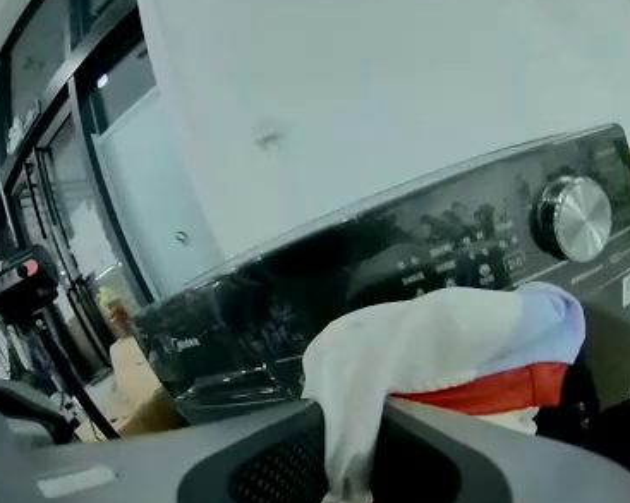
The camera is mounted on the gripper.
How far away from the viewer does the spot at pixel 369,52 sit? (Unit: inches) 30.7 in
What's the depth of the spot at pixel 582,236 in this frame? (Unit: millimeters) 136 mm
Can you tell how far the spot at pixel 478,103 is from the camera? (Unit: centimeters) 73.0 cm
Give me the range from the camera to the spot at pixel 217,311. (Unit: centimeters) 23.7 cm
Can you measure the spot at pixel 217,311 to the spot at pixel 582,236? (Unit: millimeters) 318 mm
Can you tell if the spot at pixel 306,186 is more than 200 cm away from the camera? no
